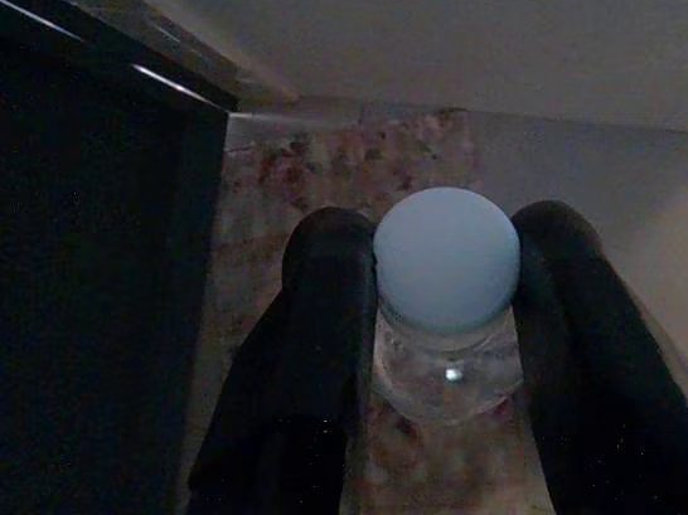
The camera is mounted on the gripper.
How wide is the white cap, so I know how far to open the claw?
A) 0.6 centimeters B) 2.5 centimeters C) 1.2 centimeters D) 5.2 centimeters
Answer:
B
What's the distance from my viewpoint to the white cap?
A) 8.8 centimeters B) 15.2 centimeters
Answer:
A
